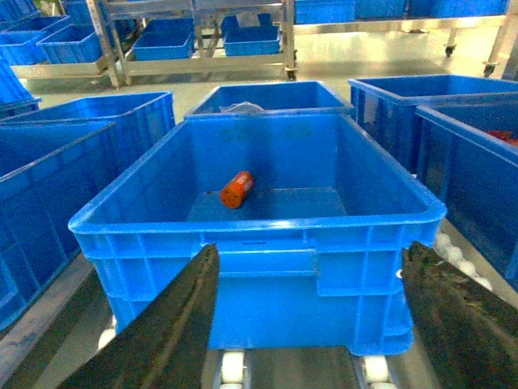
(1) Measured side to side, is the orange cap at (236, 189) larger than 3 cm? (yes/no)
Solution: yes
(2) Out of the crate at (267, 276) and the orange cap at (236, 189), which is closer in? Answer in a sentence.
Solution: Looking at the crate at (267, 276) and the orange cap at (236, 189), the camera sits closer to the crate.
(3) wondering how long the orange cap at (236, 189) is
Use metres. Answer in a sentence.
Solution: The longest side of the orange cap at (236, 189) is approximately 0.082 m.
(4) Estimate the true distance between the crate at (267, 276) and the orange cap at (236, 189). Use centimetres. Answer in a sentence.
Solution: Measured point to point, the crate at (267, 276) and the orange cap at (236, 189) are 33.8 cm apart.
